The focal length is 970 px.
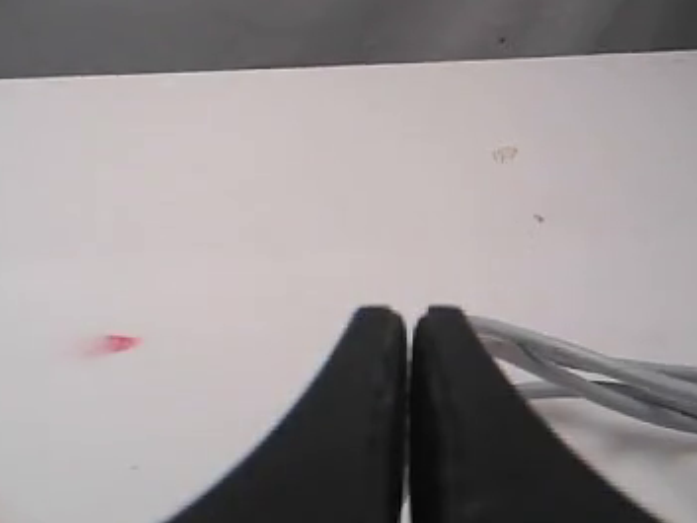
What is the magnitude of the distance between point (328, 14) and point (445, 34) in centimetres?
12.1

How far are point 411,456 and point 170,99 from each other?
578 millimetres

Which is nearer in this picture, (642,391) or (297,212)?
(642,391)

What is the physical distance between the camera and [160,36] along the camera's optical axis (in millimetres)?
979

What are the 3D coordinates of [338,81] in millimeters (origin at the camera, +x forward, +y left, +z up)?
(659, 7, 123)

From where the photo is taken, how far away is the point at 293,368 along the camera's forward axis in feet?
1.45

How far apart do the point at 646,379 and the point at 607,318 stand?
0.343 feet

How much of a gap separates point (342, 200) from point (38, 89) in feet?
0.88

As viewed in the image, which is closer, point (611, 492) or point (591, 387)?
point (611, 492)

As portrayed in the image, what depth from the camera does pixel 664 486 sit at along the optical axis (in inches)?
14.79

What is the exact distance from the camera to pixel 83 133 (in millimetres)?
630

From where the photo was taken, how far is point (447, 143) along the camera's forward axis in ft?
1.92

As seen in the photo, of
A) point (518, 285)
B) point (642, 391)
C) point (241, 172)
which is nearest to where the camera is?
point (642, 391)

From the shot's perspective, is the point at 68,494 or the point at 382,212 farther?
the point at 382,212

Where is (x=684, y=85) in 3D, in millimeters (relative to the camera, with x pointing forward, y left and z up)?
(616, -218, 114)

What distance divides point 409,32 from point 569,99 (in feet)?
1.29

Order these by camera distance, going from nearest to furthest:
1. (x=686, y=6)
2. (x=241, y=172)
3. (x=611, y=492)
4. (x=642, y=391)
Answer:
(x=611, y=492) < (x=642, y=391) < (x=241, y=172) < (x=686, y=6)

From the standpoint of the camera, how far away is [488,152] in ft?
1.87

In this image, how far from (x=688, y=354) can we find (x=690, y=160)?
0.528 feet

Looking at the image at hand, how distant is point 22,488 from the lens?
1.327 ft

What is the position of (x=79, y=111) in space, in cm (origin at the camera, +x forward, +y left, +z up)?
(65.5, 17.9, 10.1)

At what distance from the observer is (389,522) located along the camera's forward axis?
0.08 metres

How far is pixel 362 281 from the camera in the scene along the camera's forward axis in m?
0.49
